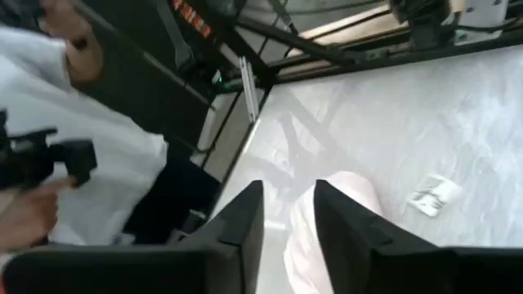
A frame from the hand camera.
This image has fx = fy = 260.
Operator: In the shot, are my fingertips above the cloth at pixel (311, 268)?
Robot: Yes.
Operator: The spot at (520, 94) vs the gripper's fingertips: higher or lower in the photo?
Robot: In the photo, the spot at (520, 94) appears higher than the gripper's fingertips.
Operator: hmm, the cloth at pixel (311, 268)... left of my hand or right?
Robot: Right, I think.
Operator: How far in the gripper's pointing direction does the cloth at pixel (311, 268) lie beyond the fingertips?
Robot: Looks like 183 mm.
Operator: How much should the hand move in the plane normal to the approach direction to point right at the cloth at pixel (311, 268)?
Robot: It's 56 mm to the right and 225 mm down.
